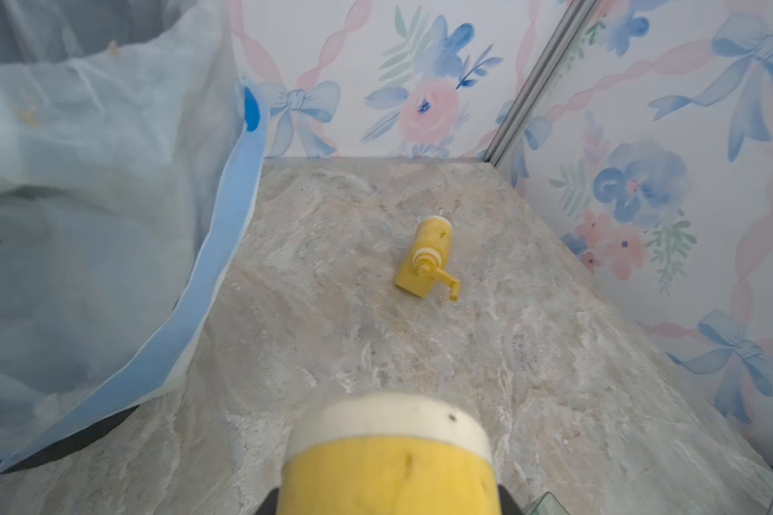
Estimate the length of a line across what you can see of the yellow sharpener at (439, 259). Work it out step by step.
Actual span ≈ 8.9 cm
Edge pixels: (422, 297), (452, 232)
Span in the image = √((452 - 422)² + (297 - 232)²) = 72 px
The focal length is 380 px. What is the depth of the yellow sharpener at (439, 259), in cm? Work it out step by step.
Depth = focal length · actual span / span in the image = 380 · 8.9 / 72 = 47.0 cm
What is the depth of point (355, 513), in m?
0.07
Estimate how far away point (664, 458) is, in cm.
49.8
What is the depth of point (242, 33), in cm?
46.7
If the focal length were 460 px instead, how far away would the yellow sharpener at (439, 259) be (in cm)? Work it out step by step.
Depth = focal length · actual span / span in the image = 460 · 8.9 / 72 = 56.9 cm
